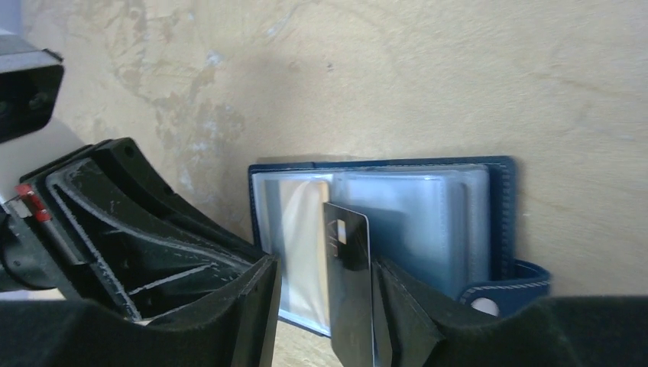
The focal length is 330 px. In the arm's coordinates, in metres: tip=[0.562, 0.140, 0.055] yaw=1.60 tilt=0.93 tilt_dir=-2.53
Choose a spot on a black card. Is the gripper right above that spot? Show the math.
Black card: pixel (347, 223)
Where the gripper would land: (347, 261)
Error right in the picture ~ 0.002 m
Error up in the picture ~ 0.019 m
Picture right, in the arm's axes = (cos(yaw), sin(yaw)) = (cos(1.60), sin(1.60)) = (-0.029, 1.000)
Picture up, in the arm's axes = (-sin(yaw), cos(yaw)) = (-1.000, -0.029)
Move = error right * picture right + error up * picture up = 0.002 * (-0.029, 1.000) + 0.019 * (-1.000, -0.029) = (-0.019, 0.001) m
Goal = tip + move = (0.562, 0.140) + (-0.019, 0.001) = (0.543, 0.141) m
Distance to move = sqrt((-0.019)**2 + 0.001**2) = 0.019 m
Lined up (within 0.02 m)? 0.019 < 0.02, so yes
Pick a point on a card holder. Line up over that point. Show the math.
Card holder: pixel (516, 284)
Where the gripper would land: (347, 261)
Error right in the picture ~ 0.072 m
Error up in the picture ~ 0.000 m
Picture right, in the arm's axes = (cos(yaw), sin(yaw)) = (cos(1.60), sin(1.60)) = (-0.029, 1.000)
Picture up, in the arm's axes = (-sin(yaw), cos(yaw)) = (-1.000, -0.029)
Move = error right * picture right + error up * picture up = 0.072 * (-0.029, 1.000) + 0.000 * (-1.000, -0.029) = (-0.002, 0.072) m
Goal = tip + move = (0.562, 0.140) + (-0.002, 0.072) = (0.560, 0.212) m
Distance to move = sqrt((-0.002)**2 + 0.072**2) = 0.072 m
Lined up to begin with (within 0.02 m)? 0.072 >= 0.02, so no
